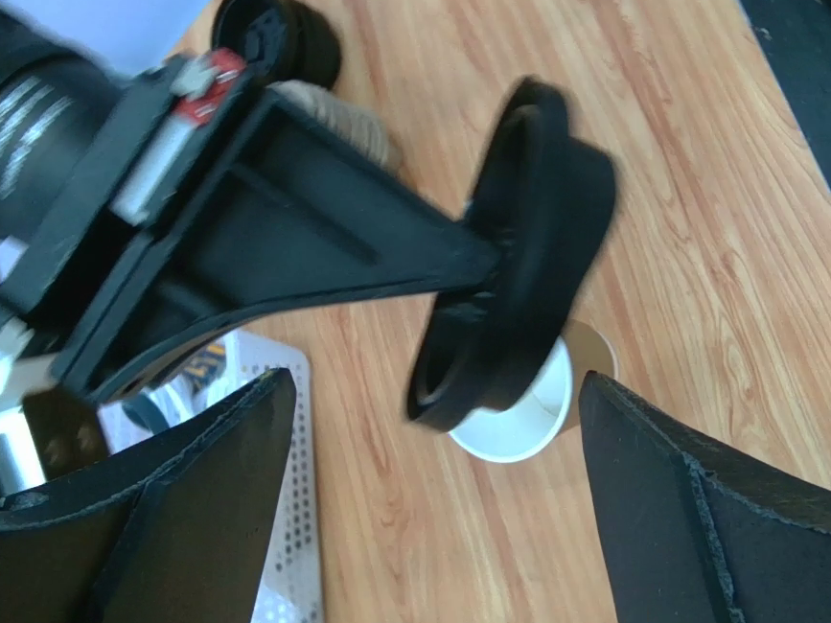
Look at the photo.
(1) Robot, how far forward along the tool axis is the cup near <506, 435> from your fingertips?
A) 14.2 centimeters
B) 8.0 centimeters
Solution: B
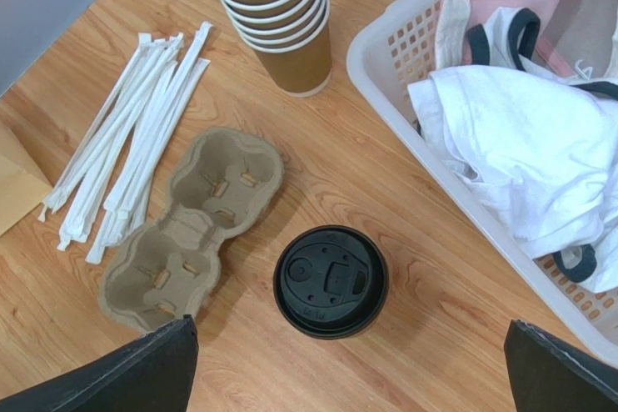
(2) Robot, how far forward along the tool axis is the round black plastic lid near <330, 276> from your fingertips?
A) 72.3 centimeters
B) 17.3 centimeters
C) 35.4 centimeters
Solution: B
